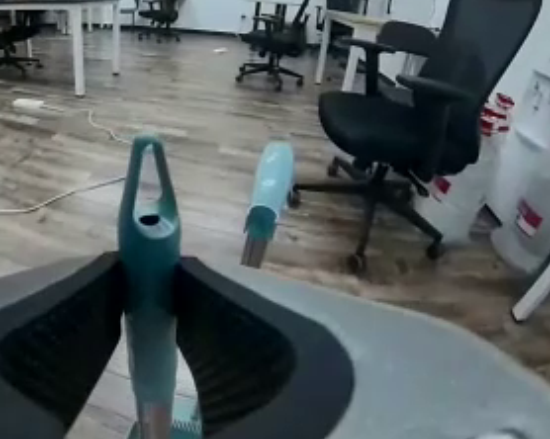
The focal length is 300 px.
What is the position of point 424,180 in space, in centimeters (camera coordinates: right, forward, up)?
(48.1, 101.1, 9.9)

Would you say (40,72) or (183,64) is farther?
(183,64)

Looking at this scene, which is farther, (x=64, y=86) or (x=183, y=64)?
(x=183, y=64)

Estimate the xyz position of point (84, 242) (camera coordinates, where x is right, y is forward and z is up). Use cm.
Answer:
(-64.3, 93.1, -11.8)

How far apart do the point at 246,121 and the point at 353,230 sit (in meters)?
1.042

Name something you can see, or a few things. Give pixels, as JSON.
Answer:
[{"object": "teal broom", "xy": [151, 354]}]

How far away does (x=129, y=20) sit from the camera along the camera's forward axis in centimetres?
405.5

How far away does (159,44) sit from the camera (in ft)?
11.313

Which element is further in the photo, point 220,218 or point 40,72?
point 40,72

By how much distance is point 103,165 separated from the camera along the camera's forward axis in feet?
4.145

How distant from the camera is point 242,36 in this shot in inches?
95.68

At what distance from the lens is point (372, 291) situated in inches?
44.55

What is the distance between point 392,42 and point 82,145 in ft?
6.184

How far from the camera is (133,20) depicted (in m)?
4.030

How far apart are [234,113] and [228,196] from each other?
0.931m

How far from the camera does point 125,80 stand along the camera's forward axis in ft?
7.107

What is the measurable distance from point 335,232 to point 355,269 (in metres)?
0.194

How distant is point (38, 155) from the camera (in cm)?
116.1
